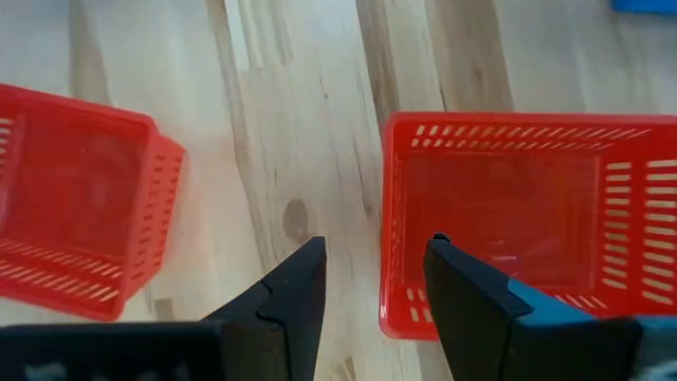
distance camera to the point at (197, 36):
23.4 cm.
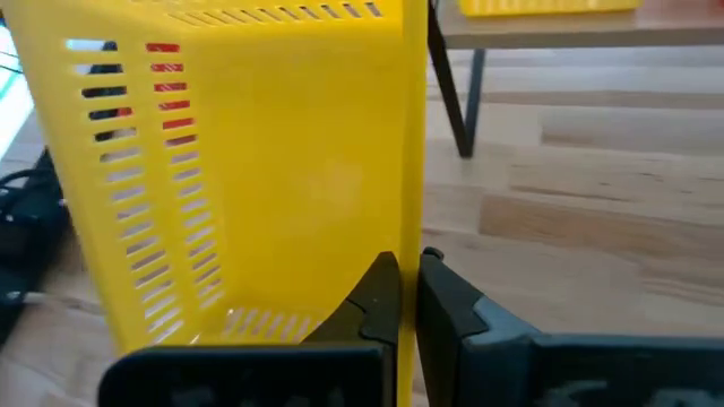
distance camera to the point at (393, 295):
7.7 cm.
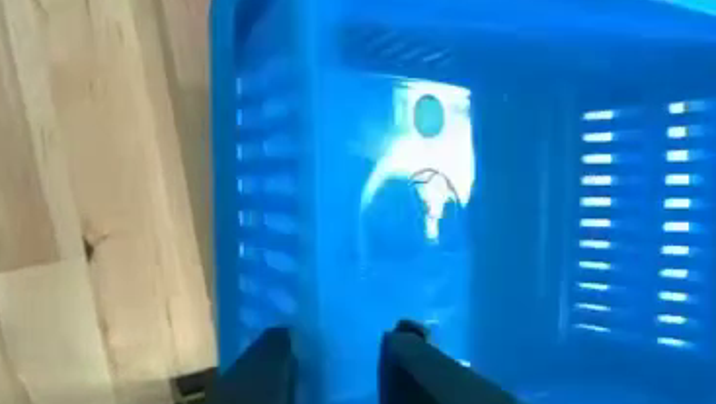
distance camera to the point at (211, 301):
33.9 cm.
